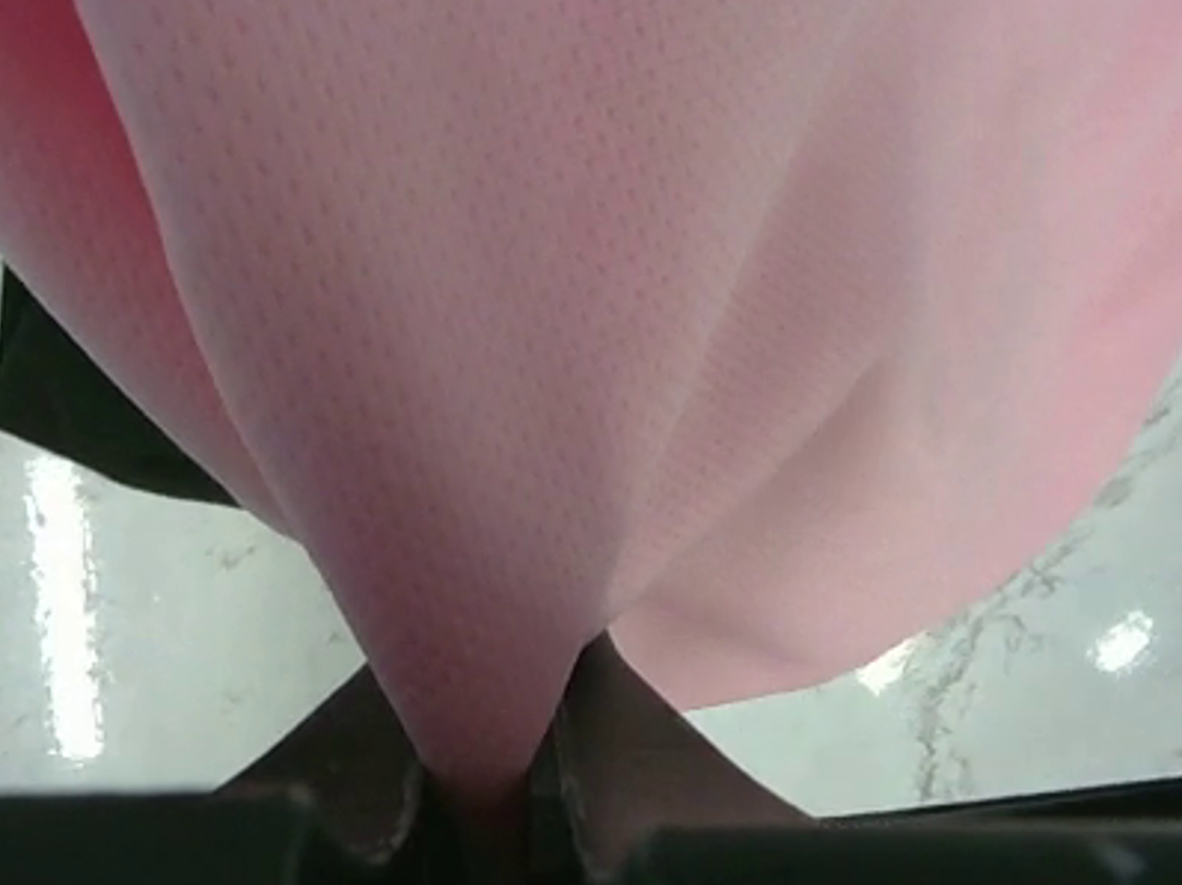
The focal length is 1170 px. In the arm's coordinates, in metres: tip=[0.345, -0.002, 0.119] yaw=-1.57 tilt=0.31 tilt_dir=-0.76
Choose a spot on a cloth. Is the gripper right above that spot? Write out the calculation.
Cloth: pixel (402, 144)
Going straight down, the gripper lands at: (390, 192)
Offset right in the image ≈ -0.010 m
Offset up in the image ≈ 0.065 m
Image right, in the arm's axes = (cos(yaw), sin(yaw)) = (cos(-1.57), sin(-1.57)) = (0.001, -1.000)
Image up, in the arm's axes = (-sin(yaw), cos(yaw)) = (1.000, 0.001)
Move = offset right × image right + offset up × image up = -0.010 × (0.001, -1.000) + 0.065 × (1.000, 0.001) = (0.065, 0.010) m
New position = tip + move = (0.345, -0.002) + (0.065, 0.010) = (0.410, 0.008) m
Distance to move = √(0.065² + 0.010²) = 0.066 m
Lined up (within 0.02 m)? 0.066 ≥ 0.02, so no
